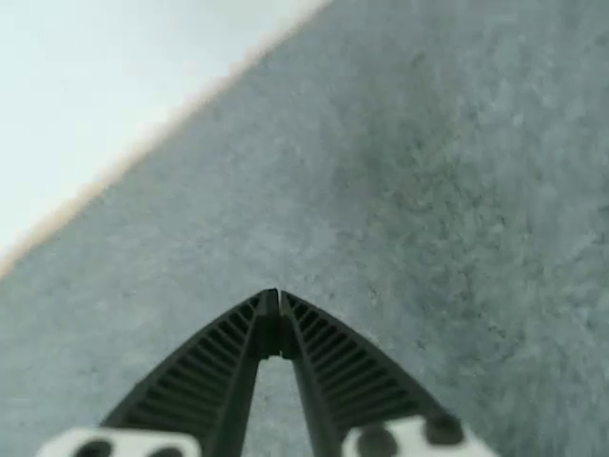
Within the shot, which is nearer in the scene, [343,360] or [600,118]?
[343,360]

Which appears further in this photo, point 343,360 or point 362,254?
point 362,254

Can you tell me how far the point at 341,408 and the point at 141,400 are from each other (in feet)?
0.130

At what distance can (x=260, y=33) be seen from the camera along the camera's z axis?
0.359 meters

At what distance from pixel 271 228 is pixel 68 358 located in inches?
7.38

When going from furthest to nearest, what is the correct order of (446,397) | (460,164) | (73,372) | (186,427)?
1. (73,372)
2. (460,164)
3. (446,397)
4. (186,427)

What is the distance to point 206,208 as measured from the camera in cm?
33.4

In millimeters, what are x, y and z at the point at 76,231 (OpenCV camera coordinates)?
(-189, 2, 360)

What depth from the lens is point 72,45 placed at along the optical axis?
0.285 metres

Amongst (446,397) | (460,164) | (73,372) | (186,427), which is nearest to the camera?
(186,427)

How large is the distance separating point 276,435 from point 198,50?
290 mm

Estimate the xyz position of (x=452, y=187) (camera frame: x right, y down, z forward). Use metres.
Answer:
(0.100, -0.028, 0.287)

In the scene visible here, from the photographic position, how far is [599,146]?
0.268 metres

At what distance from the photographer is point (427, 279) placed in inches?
10.87

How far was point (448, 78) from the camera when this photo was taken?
308mm

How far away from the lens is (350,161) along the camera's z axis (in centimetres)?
31.1

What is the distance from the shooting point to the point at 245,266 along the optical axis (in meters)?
0.312

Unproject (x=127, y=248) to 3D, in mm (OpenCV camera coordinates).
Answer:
(-139, 15, 343)

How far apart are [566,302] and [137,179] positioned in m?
0.321

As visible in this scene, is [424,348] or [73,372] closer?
[424,348]

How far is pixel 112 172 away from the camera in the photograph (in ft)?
1.188

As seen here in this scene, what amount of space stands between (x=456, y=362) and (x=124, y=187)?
0.937 ft

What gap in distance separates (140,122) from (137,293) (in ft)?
0.452
